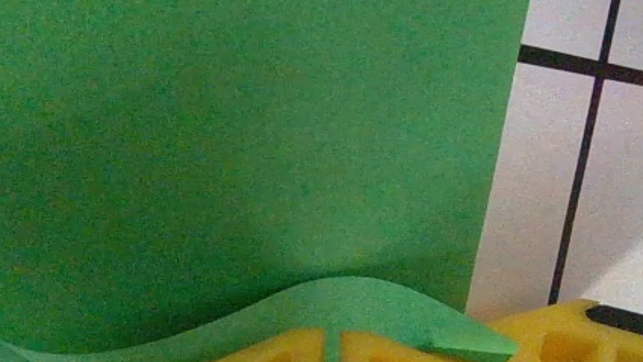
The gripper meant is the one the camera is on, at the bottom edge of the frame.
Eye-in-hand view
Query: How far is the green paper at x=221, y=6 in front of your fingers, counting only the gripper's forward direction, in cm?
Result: 2.2
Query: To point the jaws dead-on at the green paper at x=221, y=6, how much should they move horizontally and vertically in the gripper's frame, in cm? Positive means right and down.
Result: -1.7, -5.0
